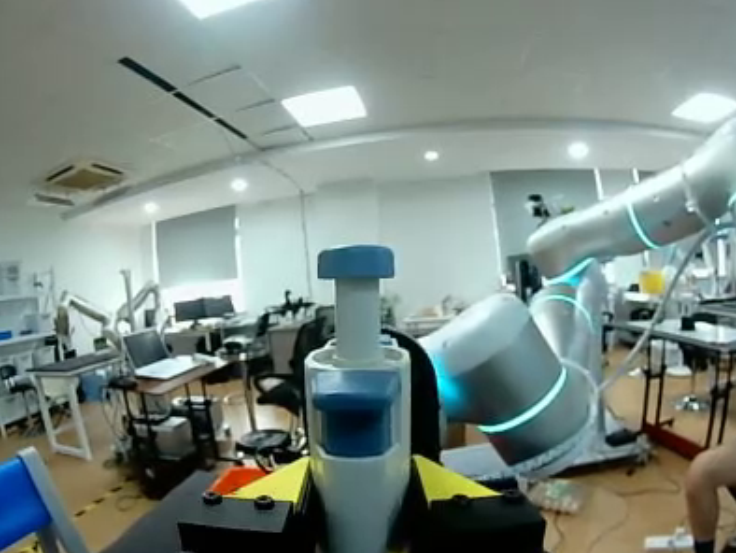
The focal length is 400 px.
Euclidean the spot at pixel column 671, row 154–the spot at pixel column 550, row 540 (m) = 4.83
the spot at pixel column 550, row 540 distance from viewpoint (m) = 1.28
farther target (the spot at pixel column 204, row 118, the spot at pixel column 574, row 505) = spot at pixel column 204, row 118
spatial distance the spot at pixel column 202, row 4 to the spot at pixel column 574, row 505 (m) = 2.98
